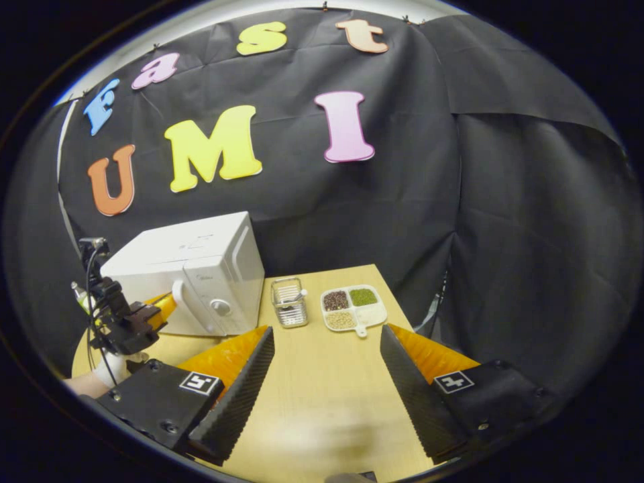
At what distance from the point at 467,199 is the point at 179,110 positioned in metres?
1.153

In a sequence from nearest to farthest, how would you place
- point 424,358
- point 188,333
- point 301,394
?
point 424,358, point 301,394, point 188,333

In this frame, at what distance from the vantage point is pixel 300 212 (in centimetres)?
71.6

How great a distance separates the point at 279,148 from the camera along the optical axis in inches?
24.42

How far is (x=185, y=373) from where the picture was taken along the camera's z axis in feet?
0.197

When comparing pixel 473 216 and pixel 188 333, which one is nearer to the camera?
pixel 188 333

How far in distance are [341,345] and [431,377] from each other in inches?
16.02

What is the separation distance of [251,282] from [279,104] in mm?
632

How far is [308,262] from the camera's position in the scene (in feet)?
2.635

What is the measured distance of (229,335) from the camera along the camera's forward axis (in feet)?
1.546

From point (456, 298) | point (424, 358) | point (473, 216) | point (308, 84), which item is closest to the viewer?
point (424, 358)

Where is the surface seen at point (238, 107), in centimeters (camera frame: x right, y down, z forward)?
(-27.4, -50.7, 54.0)

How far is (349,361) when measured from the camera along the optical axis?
0.382 meters

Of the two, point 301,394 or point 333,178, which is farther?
point 333,178

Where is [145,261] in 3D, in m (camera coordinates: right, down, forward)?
(-0.411, 0.050, 0.371)

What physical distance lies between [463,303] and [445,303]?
0.509 ft

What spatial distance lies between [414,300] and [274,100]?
44.95 inches

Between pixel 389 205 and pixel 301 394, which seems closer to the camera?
pixel 301 394

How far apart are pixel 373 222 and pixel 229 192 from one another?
0.522 m

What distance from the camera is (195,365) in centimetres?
7.5

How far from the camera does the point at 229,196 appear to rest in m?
0.667

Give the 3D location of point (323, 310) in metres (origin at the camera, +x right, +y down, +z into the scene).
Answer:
(0.003, 0.202, 0.524)

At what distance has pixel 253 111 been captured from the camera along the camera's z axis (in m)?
0.554
